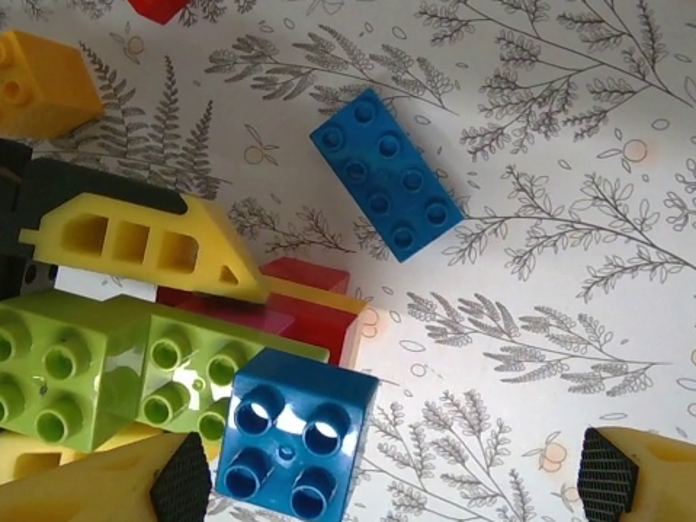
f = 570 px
### how long is the blue oblong brick at (387, 173)
Use centimetres.
6.3 centimetres

### Determine whether the blue oblong brick at (387, 173) is wider than 5 centimetres.
nope

### Which object lies further away from the lens, the green brick at (57, 370) or the blue oblong brick at (387, 173)?
the blue oblong brick

### will need to grip the blue square brick at (294, 438), how wide is it
Use centimetres.
3.1 centimetres

### i need the depth for the blue square brick at (294, 438)
Use centimetres.
12.8 centimetres

